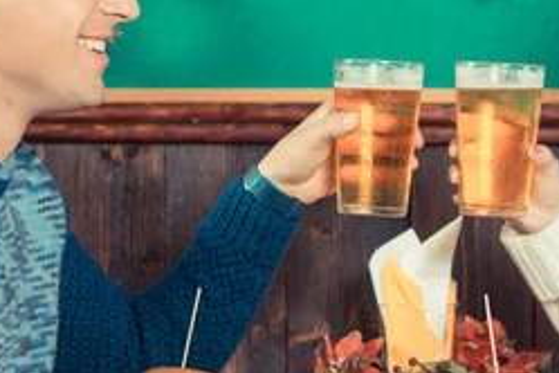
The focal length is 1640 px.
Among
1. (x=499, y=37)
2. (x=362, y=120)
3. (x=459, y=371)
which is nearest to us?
(x=362, y=120)

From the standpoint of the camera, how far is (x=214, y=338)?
245cm

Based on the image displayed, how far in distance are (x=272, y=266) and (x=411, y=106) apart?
1.40ft

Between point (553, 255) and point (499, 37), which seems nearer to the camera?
point (553, 255)

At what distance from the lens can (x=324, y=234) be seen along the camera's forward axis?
3.19 m

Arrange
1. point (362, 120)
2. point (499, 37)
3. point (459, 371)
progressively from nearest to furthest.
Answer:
point (362, 120), point (459, 371), point (499, 37)

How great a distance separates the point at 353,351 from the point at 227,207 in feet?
1.58

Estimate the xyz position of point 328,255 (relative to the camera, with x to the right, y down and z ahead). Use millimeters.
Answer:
(96, 133, 3189)

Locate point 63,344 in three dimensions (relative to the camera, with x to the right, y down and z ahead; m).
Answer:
(-0.31, 0.23, 2.39)

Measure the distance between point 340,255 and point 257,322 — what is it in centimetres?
21

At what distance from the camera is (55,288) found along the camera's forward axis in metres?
2.25

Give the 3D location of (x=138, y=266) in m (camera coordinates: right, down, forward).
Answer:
(-0.28, 0.16, 3.24)

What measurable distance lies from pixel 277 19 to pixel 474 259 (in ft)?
1.96

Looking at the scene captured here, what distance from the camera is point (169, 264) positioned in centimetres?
323

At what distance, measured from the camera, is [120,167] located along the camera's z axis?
3.23 metres

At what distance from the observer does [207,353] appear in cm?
246

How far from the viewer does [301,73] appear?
10.3ft

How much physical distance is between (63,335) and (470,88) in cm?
70

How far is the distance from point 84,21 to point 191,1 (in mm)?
1002

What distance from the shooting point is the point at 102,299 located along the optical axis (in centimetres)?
242

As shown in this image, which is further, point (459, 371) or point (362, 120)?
point (459, 371)

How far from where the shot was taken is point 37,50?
2.17 meters

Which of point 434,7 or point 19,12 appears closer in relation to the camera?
point 19,12
